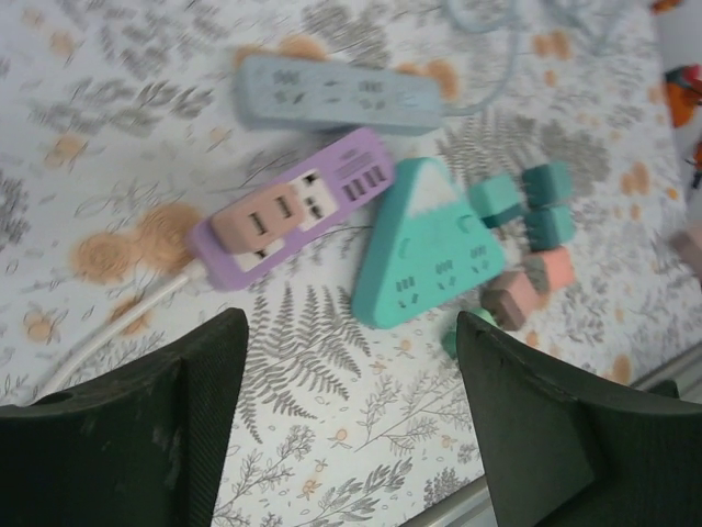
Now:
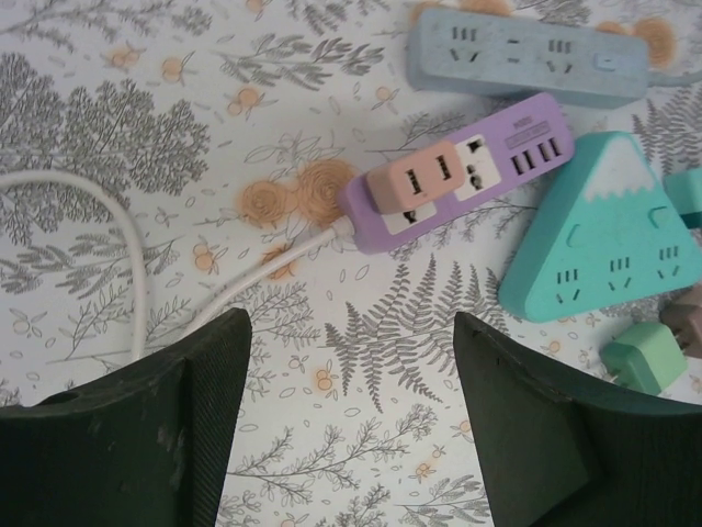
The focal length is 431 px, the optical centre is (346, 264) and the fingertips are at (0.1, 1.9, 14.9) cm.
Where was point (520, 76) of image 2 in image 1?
[341, 113]
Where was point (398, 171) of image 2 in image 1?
[242, 216]
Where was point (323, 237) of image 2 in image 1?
[176, 282]
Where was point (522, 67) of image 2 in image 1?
[341, 106]
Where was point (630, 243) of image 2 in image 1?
[448, 248]
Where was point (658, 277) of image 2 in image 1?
[474, 272]
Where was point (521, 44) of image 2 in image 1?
[337, 86]
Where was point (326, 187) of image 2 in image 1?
[171, 232]
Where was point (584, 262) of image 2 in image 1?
[416, 270]
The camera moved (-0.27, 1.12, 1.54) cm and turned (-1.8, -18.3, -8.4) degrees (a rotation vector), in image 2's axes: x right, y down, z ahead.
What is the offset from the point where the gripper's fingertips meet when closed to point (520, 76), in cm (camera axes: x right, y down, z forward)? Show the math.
In image 1: (341, 113)
Lens distortion: small, but there's too little parallax to triangulate reliably
Depth by eye ≈ 28.2 cm
Right of the camera ≈ 11.5 cm
Down from the camera ≈ -12.4 cm
Offset = (right, down, depth) − fingertips = (11.5, -12.4, 28.2) − (0.1, 1.9, 14.9) = (11.4, -14.3, 13.3) cm
Between the fingers? no
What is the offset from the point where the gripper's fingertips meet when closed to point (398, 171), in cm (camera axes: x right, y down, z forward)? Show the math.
In image 1: (242, 216)
Lens distortion: small
Without the rotation = (242, 216) rotated by (1.8, 18.3, 8.4) degrees = (390, 199)
Parallax in y = 199 − 171 = 28 px
Pixels from centre = 199 − 264 = -65 px
Depth = (focal length × move down − pixels from centre × move ahead) / parallax = (431 × 1.12 − (-65) × 1.54) / 28 = (482.72 − (-100.1)) / 28 = 582.82 / 28 = 20.8 cm
Right of the camera = (x − centre x) × depth / focal length = (398 − 346) × 20.8 / 431 = 2.5 cm
Down from the camera = (y − centre y) × depth / focal length = (171 − 264) × 20.8 / 431 = -4.5 cm
Offset = (right, down, depth) − fingertips = (2.5, -4.5, 20.8) − (0.1, 1.9, 14.9) = (2.4, -6.4, 5.9) cm
Between the fingers? no
